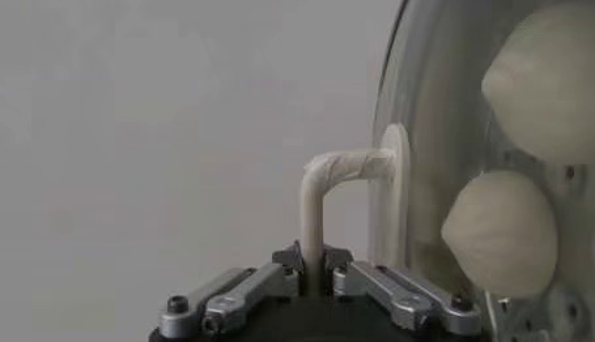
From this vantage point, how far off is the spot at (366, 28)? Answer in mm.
512 millimeters
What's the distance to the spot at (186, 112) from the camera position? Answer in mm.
487 millimeters
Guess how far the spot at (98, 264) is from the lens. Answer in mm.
468 millimeters
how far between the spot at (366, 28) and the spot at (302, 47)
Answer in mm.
81 millimeters
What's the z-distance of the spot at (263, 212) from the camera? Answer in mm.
491 millimeters
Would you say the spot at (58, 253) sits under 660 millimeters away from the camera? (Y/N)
Y
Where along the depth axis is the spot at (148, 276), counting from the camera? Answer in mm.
474 millimeters
